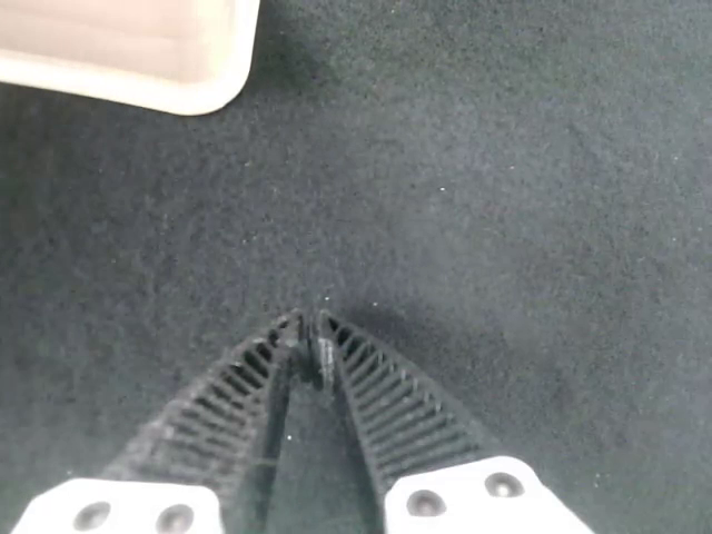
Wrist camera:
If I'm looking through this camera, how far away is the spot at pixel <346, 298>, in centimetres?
15.3

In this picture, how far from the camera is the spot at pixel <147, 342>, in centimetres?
14.2

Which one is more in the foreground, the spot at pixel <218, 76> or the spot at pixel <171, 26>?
spot at pixel <171, 26>

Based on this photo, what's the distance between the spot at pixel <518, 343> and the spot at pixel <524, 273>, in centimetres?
2.3

